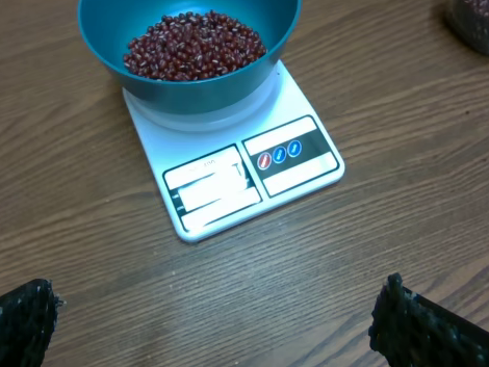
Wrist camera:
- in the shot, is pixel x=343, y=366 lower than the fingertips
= yes
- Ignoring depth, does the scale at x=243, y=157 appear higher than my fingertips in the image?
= yes
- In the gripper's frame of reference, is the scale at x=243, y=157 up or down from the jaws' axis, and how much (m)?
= down: 0.037
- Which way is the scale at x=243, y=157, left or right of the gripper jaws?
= right
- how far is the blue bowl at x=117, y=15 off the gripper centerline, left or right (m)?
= left: 0.090
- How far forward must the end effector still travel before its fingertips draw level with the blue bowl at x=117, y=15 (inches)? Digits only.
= 9.9
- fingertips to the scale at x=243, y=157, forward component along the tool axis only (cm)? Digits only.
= 19.6
